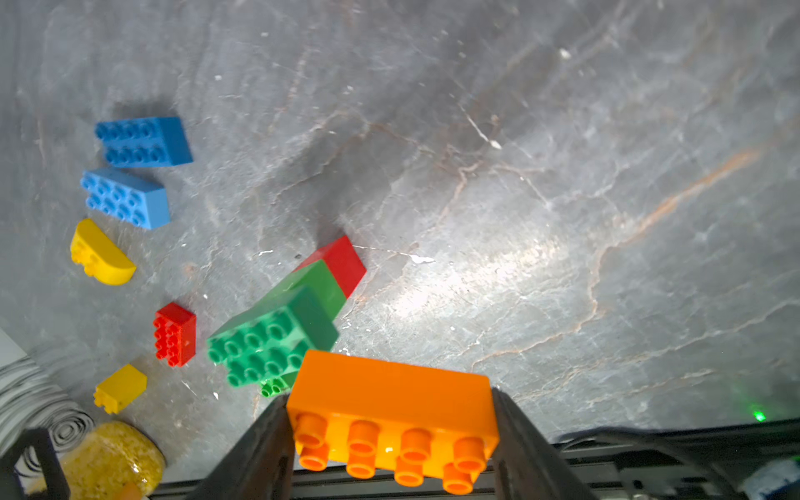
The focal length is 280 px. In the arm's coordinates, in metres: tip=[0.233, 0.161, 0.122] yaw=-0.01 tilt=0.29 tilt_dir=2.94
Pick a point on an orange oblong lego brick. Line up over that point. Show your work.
Orange oblong lego brick: pixel (391, 411)
Going straight down, the gripper lands at: (393, 409)
Offset right in the picture ≈ 0.001 m
Offset up in the picture ≈ 0.009 m
Picture right, in the arm's axes = (cos(yaw), sin(yaw)) = (cos(-0.01), sin(-0.01)) = (1.000, -0.010)
Picture up, in the arm's axes = (-sin(yaw), cos(yaw)) = (0.010, 1.000)
Move = offset right × picture right + offset up × picture up = 0.001 × (1.000, -0.010) + 0.009 × (0.010, 1.000) = (0.001, 0.009) m
Target = tip + move = (0.233, 0.161) + (0.001, 0.009) = (0.234, 0.170) m
Distance to move = √(0.001² + 0.009²) = 0.009 m
Lined up before the move (within 0.02 m)? 0.009 < 0.02, so yes
